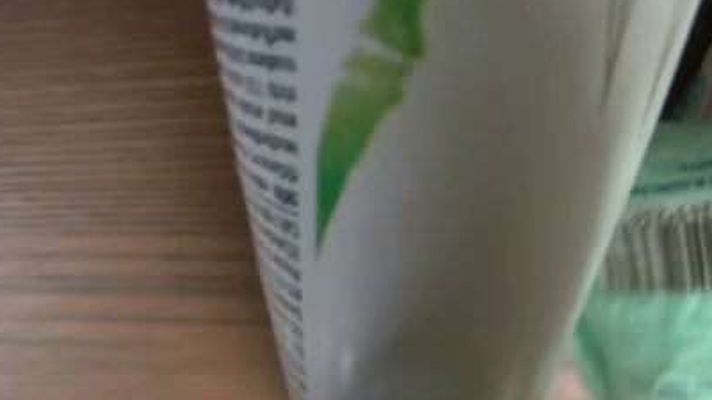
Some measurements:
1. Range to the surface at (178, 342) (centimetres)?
16.5 cm
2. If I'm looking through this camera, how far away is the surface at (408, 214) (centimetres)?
6.5 cm
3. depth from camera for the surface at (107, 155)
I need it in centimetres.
14.0 cm
